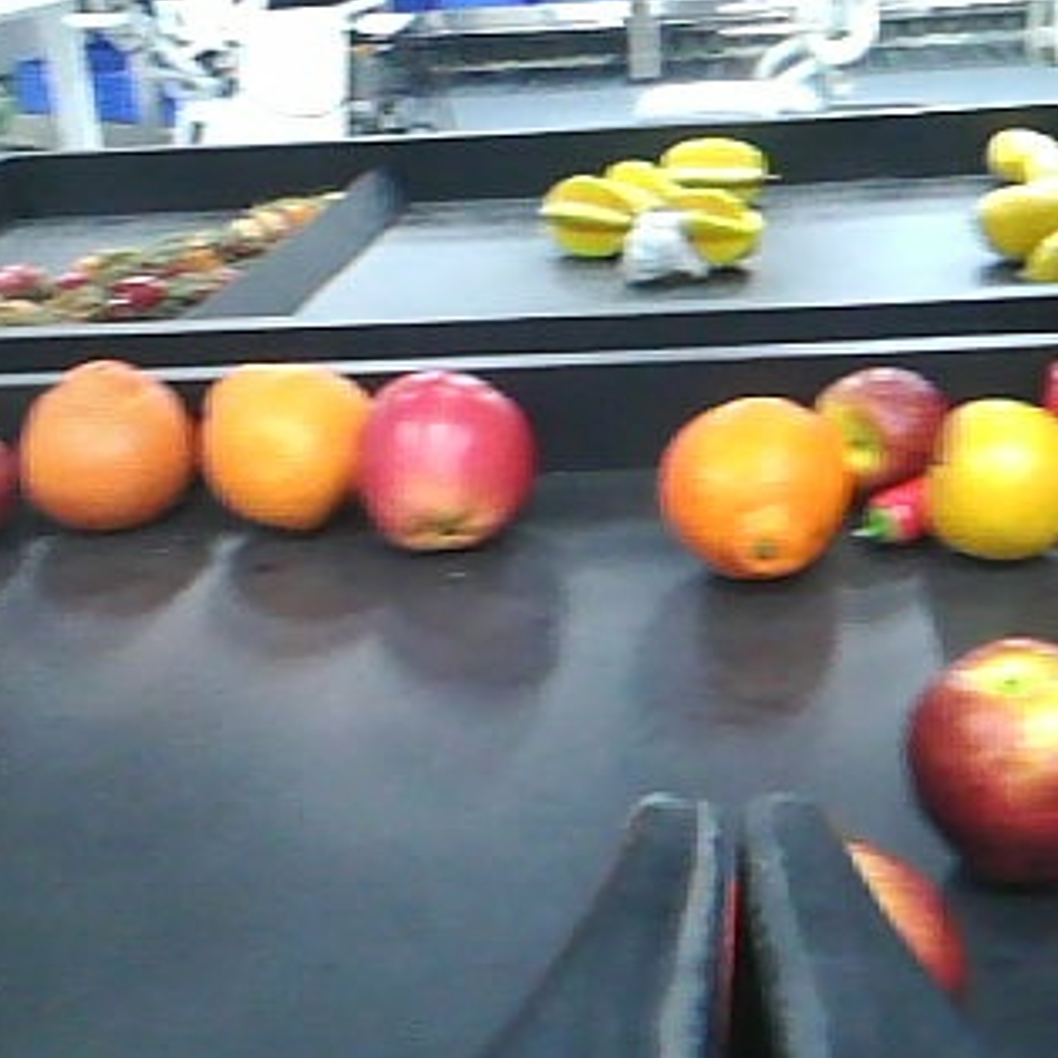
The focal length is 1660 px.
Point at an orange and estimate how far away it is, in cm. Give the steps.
Location: (753, 476)
Opposite edges: (662, 486), (850, 486)
Size in pixels = 850 - 662 = 188 px
Actual size: about 9.6 cm
Depth = focal length * actual size / size in pixels = 1660 * 9.6 / 188 = 84.8 cm
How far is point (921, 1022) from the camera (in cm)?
8.7
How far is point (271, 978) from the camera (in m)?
0.569
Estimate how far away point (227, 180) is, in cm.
179.7
